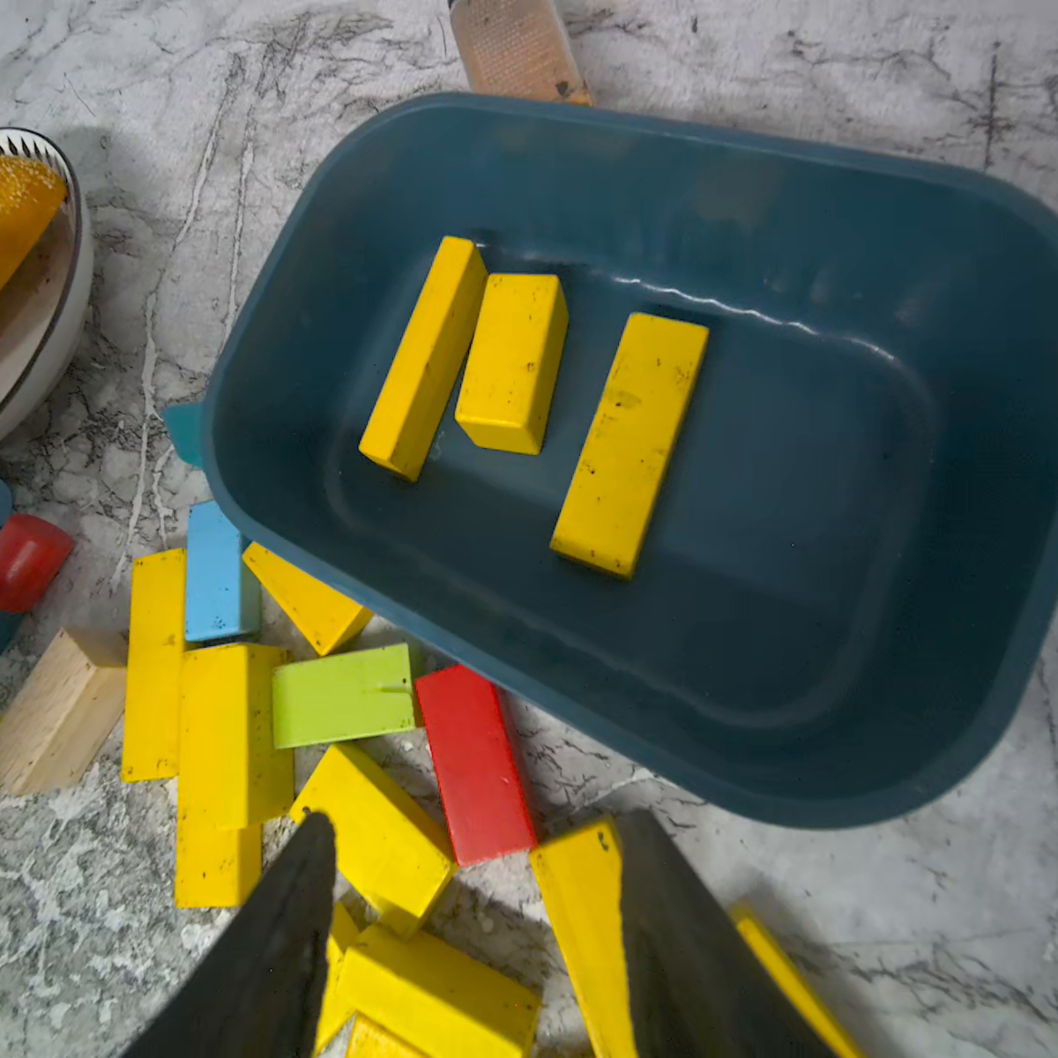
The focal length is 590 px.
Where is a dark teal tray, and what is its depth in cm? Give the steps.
Position in the image: (982, 548)
Edges: (545, 710), (780, 139)
Apparent size = sqrt((780 - 545)^2 + (710 - 139)^2) = 617 px
Actual size: about 16.3 cm
Depth = focal length * actual size / apparent size = 590 * 16.3 / 617 = 15.6 cm
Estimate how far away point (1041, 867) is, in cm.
16.7
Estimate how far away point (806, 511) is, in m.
0.204
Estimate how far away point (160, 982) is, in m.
0.238
